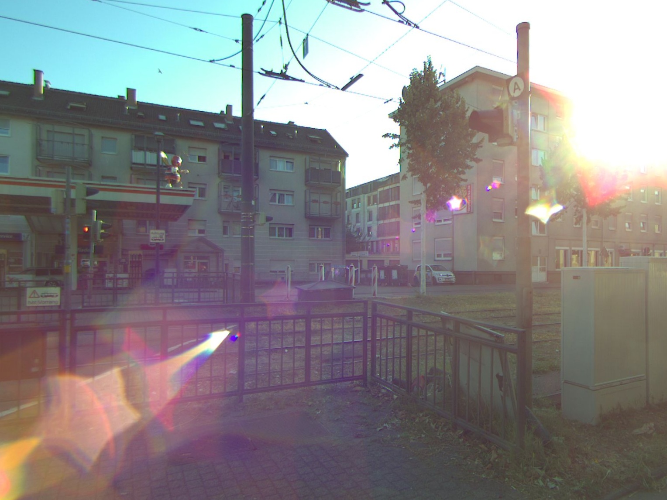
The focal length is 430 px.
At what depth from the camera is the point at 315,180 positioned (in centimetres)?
3959

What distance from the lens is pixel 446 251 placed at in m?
32.9

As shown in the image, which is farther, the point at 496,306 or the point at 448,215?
the point at 448,215

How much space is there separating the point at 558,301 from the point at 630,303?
2.29 ft

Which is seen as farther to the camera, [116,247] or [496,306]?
[116,247]

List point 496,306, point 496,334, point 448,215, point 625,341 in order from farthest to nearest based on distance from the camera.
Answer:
point 448,215 → point 496,306 → point 496,334 → point 625,341

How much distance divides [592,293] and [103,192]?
22.7m

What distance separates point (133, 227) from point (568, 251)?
3530 centimetres

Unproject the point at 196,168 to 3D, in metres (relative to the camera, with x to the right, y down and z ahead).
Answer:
(-11.32, -6.54, 36.65)

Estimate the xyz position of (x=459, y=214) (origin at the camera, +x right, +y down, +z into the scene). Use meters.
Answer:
(9.37, -2.54, 31.44)

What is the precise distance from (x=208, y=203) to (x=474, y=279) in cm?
2244

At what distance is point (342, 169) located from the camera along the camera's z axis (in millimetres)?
41985

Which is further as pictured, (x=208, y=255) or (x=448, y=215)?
(x=208, y=255)

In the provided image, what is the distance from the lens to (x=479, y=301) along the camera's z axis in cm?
1448

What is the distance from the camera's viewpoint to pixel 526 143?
374cm

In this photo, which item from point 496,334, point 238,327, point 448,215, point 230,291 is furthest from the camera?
point 448,215

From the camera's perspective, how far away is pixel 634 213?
39.1 meters

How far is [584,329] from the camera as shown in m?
3.63

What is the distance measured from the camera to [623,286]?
3.80 metres

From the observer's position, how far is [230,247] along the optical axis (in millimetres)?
37569

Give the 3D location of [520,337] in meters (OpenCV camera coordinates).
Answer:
(3.63, 1.62, 8.08)

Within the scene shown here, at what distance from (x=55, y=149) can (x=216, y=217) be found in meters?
12.1

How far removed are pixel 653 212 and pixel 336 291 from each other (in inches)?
1648
